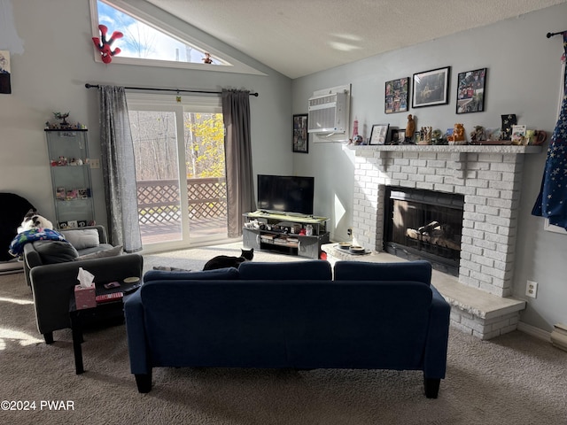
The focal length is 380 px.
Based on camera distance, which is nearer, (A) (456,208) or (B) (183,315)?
(B) (183,315)

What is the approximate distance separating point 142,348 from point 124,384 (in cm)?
36

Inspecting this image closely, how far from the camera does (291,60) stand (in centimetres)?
532

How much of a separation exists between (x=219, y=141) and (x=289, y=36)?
1844mm

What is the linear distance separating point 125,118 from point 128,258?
254cm

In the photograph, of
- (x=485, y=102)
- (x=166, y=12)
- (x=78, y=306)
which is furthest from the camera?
(x=166, y=12)

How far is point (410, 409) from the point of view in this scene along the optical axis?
2.17 meters

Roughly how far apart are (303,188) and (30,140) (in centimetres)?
341

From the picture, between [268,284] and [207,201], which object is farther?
[207,201]

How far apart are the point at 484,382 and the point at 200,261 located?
348 cm

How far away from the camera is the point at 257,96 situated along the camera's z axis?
5812mm

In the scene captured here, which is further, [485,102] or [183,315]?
[485,102]

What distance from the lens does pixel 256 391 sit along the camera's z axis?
7.59 feet

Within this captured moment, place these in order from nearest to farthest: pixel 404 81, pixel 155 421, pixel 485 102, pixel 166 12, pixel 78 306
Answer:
pixel 155 421 < pixel 78 306 < pixel 485 102 < pixel 404 81 < pixel 166 12

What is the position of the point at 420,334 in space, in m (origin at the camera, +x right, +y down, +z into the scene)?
(0.81, 0.73, 2.24)

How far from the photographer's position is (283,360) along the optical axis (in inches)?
92.3

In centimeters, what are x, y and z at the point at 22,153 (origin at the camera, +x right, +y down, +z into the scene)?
(-311, -70, 448)

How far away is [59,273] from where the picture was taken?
279cm

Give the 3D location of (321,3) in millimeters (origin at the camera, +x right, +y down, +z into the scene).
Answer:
(363, -2013, 3625)

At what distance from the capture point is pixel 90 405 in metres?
2.21

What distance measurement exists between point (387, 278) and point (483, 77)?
213 centimetres

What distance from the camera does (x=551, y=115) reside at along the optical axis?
2.78 metres

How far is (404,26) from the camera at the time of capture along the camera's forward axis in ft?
11.8
